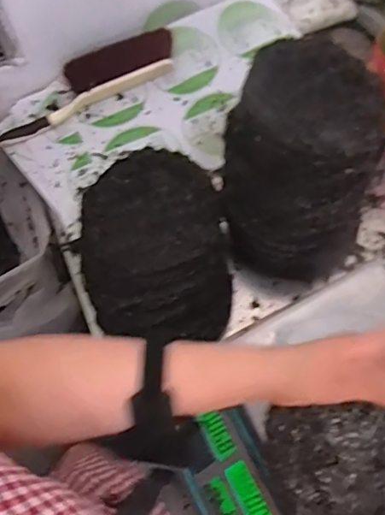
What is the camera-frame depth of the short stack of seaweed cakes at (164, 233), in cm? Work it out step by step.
Edge pixels: (165, 150), (165, 340)
Actual span parallel to the image plane ≈ 27.9 cm
Span in pixels = 340 - 150 = 190 px
Focal length ≈ 490 px
Distance from the camera = focal length · actual span / span in pixels = 490 · 27.9 / 190 = 72.0 cm
